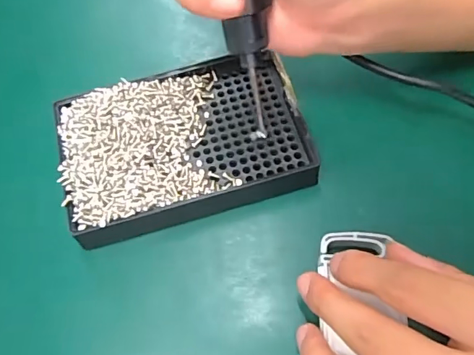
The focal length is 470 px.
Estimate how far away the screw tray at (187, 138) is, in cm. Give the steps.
Edges: (58, 181), (300, 111)
True span ≈ 14.6 cm
Span in the image = √((300 − 58)² + (181 − 111)²) = 252 px
Depth = focal length × true span / span in the image = 470 × 14.6 / 252 = 27.2 cm
